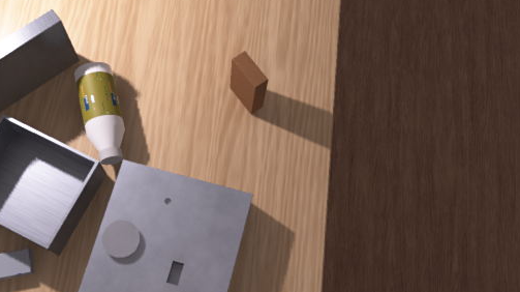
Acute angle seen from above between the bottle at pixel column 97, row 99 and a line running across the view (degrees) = 74
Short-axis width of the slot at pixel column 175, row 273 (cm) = 1.4
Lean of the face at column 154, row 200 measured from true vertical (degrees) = 90
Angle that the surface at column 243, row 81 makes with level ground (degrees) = 89
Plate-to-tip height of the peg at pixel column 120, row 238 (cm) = 0.6
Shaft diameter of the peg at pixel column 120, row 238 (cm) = 4.6
